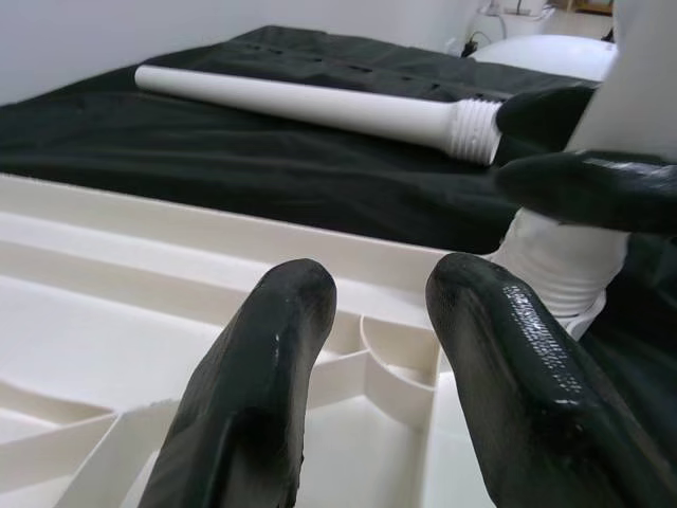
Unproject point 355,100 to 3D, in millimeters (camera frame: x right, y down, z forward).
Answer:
(8, -121, 349)

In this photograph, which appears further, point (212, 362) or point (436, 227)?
point (436, 227)

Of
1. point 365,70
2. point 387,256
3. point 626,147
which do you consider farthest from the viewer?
point 365,70

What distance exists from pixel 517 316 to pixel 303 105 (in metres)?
0.328

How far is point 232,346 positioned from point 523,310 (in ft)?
0.149

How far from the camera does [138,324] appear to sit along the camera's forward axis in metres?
0.210

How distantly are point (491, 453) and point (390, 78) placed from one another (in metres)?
0.460

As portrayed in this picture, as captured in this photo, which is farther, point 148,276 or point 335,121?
point 335,121

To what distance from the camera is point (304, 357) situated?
7.1 cm

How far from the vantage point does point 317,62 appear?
0.506 meters

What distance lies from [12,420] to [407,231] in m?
0.214

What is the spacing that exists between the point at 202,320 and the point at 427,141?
0.702 ft

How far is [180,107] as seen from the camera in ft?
1.298

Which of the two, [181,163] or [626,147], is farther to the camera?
[181,163]

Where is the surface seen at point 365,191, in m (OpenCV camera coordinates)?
(0.013, -0.039, 0.290)

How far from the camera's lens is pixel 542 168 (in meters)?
0.143

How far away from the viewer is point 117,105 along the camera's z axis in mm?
394

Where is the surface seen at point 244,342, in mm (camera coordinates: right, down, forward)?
(-15, 14, 65)

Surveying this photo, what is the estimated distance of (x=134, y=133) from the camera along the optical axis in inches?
13.97

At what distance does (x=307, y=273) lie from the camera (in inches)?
3.51

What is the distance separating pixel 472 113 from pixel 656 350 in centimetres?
18.9

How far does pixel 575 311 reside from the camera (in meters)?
0.183

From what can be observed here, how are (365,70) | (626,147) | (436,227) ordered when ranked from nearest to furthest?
(626,147) → (436,227) → (365,70)
